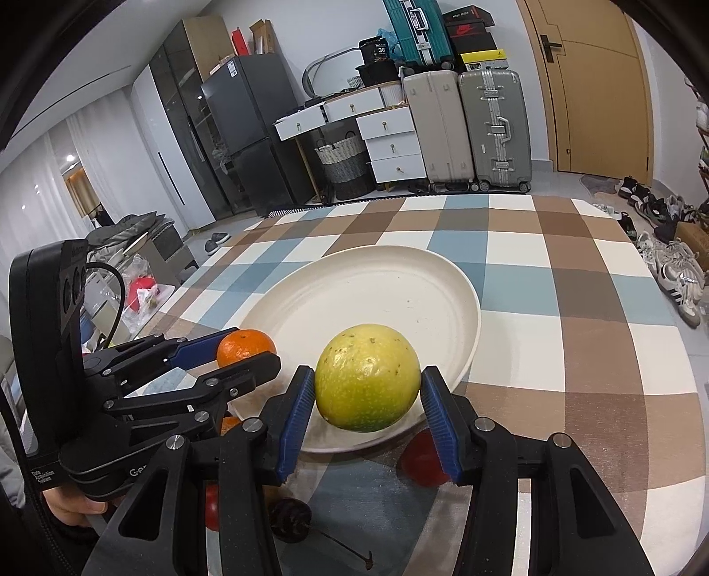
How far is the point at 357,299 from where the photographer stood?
24.3 centimetres

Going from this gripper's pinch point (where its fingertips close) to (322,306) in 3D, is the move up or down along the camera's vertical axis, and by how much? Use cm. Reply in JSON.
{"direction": "up", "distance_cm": 3.7}

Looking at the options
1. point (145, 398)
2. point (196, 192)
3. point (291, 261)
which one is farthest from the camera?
point (196, 192)

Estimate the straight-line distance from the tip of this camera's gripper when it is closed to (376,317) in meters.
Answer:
0.096

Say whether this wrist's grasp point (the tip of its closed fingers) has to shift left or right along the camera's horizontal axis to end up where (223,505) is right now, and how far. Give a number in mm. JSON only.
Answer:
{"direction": "left", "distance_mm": 34}

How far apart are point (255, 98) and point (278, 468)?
2.193 m

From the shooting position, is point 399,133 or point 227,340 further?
point 399,133

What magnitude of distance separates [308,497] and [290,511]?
2.4 centimetres

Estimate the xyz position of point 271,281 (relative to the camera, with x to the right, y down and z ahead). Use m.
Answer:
(-0.122, -0.032, 0.326)

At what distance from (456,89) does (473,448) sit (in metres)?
1.577

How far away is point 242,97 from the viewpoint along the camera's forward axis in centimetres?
138.0

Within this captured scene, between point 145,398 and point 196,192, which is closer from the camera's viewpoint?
point 145,398

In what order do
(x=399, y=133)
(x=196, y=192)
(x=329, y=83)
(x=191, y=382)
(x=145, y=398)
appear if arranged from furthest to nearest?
1. (x=196, y=192)
2. (x=329, y=83)
3. (x=399, y=133)
4. (x=191, y=382)
5. (x=145, y=398)

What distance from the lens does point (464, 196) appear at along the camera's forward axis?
0.363 m

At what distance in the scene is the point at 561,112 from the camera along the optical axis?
1095 millimetres

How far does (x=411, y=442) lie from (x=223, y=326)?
25.2cm

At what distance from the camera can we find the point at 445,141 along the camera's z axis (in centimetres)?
127.7

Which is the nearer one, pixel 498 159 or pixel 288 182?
pixel 498 159

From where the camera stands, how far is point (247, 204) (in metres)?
2.281

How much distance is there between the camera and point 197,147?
1.889m

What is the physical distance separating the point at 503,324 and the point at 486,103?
142.9 cm

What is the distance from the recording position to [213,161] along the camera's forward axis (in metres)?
2.006

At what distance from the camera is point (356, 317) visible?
0.747ft

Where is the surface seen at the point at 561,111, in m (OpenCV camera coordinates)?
(1.271, -1.292, 1.090)

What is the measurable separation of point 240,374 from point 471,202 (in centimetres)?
35.0

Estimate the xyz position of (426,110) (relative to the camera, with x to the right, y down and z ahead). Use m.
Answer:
(0.320, -1.078, 1.178)

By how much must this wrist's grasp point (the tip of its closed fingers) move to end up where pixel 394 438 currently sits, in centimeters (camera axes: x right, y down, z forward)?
(1.4, 4.0, 1.6)
